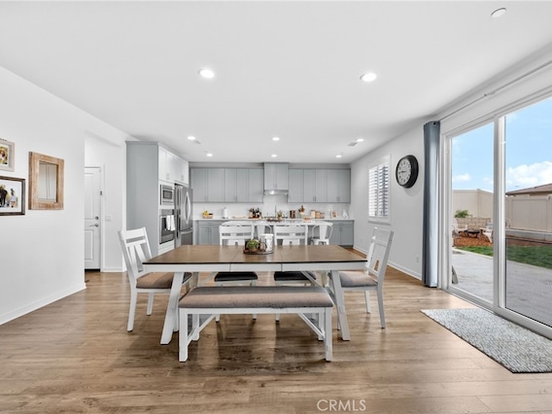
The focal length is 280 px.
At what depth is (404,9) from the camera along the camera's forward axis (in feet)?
6.00

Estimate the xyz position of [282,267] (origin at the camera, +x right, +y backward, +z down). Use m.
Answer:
(0.05, -2.16, 0.47)

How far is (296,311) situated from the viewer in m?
2.02

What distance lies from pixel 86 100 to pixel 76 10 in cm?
193

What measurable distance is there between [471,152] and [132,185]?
5.43 metres

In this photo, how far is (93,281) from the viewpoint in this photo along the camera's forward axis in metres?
4.38

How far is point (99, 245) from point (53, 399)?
3.85 metres

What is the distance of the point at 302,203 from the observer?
26.7 feet

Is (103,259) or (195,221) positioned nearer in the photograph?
(103,259)

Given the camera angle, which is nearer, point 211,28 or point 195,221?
point 211,28

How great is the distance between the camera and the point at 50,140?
133 inches

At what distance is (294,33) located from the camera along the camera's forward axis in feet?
6.91

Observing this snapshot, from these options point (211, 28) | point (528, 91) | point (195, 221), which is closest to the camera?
point (211, 28)

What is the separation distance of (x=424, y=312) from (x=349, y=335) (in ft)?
3.70

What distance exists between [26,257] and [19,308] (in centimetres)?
53

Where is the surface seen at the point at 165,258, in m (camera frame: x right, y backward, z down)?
(-0.92, -2.35, 0.43)

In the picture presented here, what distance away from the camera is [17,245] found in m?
2.93

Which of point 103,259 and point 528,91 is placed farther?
point 103,259

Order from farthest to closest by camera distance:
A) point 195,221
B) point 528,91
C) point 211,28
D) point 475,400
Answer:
point 195,221 → point 528,91 → point 211,28 → point 475,400

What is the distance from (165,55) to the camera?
2.45m

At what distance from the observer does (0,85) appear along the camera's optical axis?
274cm

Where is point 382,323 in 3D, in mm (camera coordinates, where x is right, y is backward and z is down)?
(1012, -2623, 1103)

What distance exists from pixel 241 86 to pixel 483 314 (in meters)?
3.57
